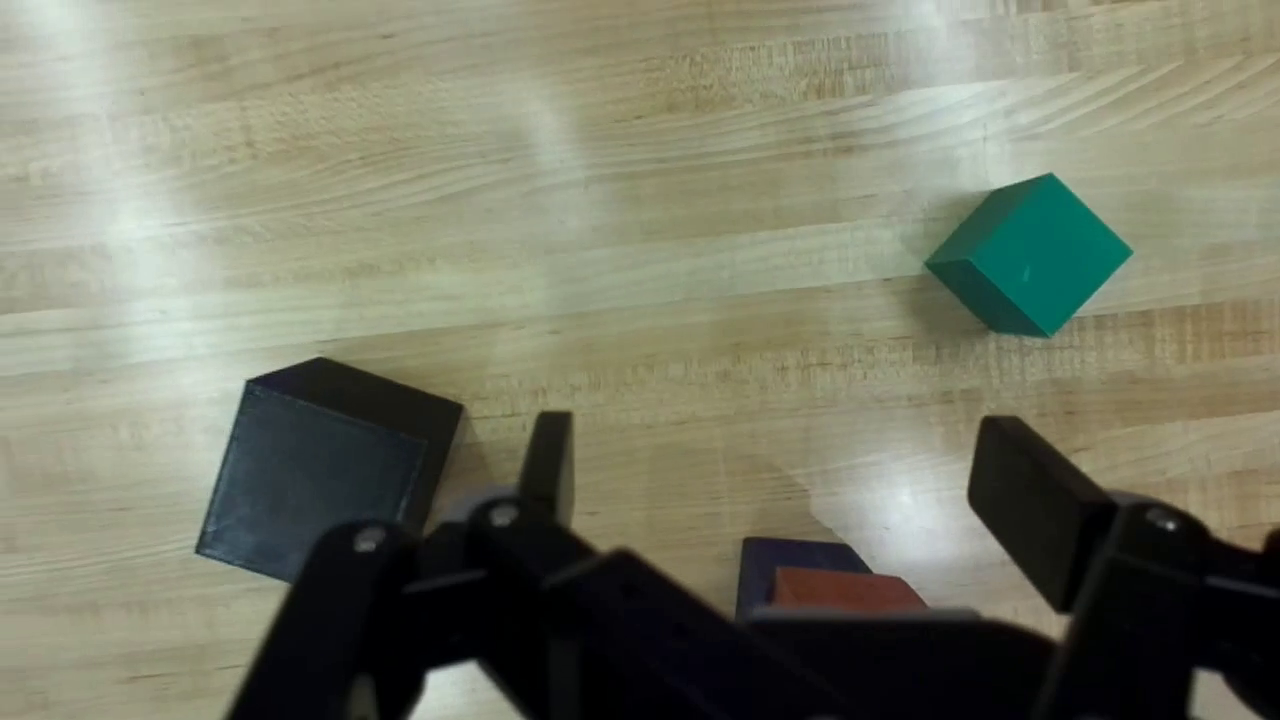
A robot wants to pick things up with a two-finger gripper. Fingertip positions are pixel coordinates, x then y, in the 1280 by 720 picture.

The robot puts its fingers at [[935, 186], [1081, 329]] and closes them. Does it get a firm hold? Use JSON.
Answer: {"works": true}

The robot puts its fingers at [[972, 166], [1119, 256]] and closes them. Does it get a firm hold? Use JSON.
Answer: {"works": true}

